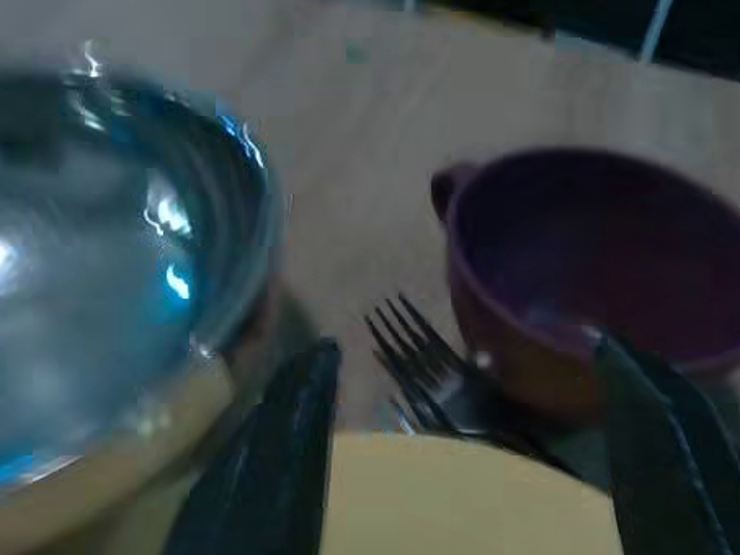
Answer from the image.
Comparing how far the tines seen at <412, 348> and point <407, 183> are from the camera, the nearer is the tines seen at <412, 348>.
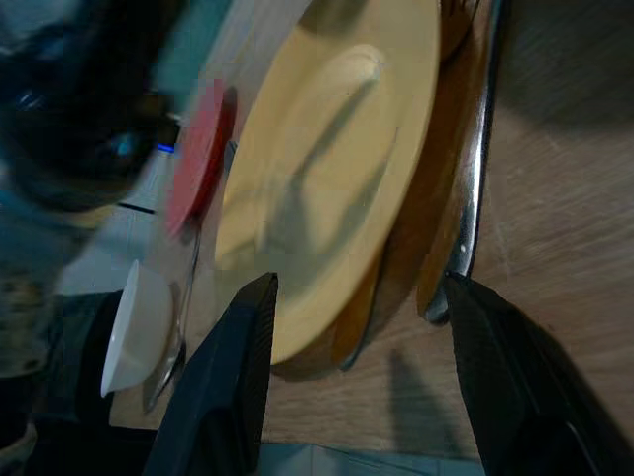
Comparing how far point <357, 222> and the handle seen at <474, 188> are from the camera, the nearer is the handle seen at <474, 188>.
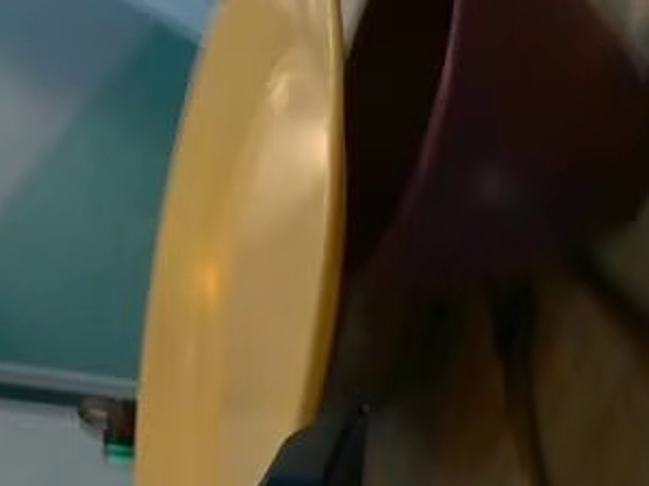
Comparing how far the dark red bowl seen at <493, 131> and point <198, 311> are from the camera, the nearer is the dark red bowl seen at <493, 131>.
